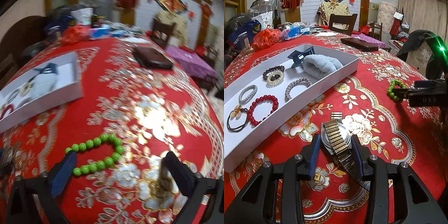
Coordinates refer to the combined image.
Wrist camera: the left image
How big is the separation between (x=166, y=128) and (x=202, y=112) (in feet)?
0.32

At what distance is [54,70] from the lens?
214 mm

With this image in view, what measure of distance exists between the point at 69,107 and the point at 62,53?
1.362ft

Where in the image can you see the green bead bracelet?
(101, 153)

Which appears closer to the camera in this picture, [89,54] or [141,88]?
[141,88]

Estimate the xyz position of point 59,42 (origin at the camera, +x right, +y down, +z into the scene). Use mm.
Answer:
(-426, -557, 640)

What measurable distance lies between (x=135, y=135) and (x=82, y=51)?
0.40 metres

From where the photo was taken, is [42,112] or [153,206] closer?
[153,206]

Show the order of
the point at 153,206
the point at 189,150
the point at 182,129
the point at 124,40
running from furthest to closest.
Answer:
1. the point at 124,40
2. the point at 182,129
3. the point at 189,150
4. the point at 153,206

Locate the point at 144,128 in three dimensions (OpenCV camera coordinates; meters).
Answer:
(0.043, 0.022, 0.133)

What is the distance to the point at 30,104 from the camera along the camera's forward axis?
140mm

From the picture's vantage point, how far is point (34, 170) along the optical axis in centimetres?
9.9

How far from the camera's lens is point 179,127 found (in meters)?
0.13

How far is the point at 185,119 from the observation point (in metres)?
0.14

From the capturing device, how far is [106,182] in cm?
9.3

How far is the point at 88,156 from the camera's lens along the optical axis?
0.11 metres

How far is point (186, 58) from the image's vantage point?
1327mm

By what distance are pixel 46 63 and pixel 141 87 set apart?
305 millimetres
